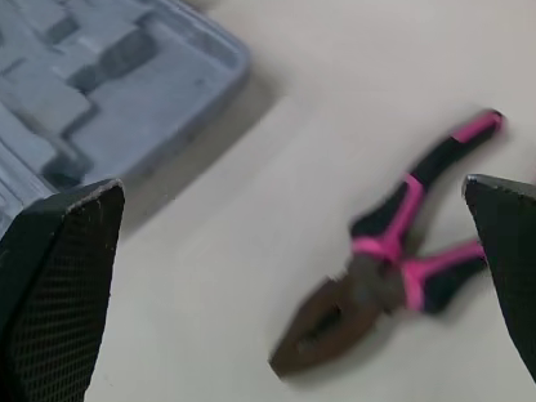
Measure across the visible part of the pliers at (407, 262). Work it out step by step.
Actual span ≈ 4.7 cm
Edges: (362, 215), (446, 304)
Span in pixels = √((446 - 362)² + (304 - 215)²) = 122 px
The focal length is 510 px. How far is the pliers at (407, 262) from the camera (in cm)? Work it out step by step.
Distance from the camera = focal length · actual span / span in pixels = 510 · 4.7 / 122 = 19.6 cm
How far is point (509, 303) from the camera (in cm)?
8.6
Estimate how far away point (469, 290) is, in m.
0.204
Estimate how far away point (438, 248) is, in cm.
21.4
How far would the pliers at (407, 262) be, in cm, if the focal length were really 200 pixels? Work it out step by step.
Distance from the camera = focal length · actual span / span in pixels = 200 · 4.7 / 122 = 7.7 cm
